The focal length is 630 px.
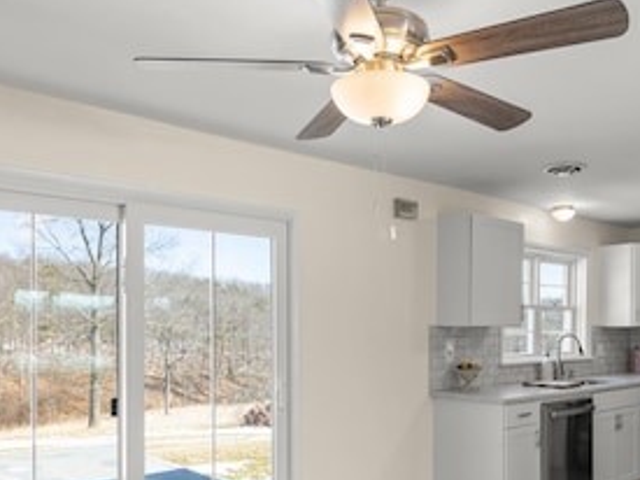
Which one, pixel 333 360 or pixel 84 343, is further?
pixel 333 360

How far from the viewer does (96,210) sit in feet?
10.6

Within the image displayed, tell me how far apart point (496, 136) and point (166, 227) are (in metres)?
1.81

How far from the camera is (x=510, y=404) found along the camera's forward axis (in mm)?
4030

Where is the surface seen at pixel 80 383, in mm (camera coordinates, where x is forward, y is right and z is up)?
(3101, -1129, -700)

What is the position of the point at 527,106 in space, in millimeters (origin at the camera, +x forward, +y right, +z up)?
(2970, 981, 614)

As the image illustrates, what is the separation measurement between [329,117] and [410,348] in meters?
2.42

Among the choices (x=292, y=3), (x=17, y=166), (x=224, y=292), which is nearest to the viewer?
(x=292, y=3)

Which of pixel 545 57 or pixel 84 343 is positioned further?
pixel 84 343

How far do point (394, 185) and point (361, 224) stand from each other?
0.40 meters

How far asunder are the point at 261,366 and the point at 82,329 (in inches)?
39.7

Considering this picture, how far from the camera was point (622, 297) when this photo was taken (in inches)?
221

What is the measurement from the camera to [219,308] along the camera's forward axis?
356cm

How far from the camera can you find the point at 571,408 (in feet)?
14.4

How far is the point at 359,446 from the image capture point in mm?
3951

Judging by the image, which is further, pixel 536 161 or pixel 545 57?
pixel 536 161

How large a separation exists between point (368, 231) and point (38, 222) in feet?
6.40

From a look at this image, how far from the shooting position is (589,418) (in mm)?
4540

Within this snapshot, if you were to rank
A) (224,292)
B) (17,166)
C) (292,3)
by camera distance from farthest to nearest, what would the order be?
(224,292) > (17,166) > (292,3)

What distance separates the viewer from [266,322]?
12.3ft

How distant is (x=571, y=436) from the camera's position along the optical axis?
435cm

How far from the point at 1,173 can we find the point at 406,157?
213cm

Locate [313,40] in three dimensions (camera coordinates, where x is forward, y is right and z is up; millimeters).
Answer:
(2374, -10, 693)
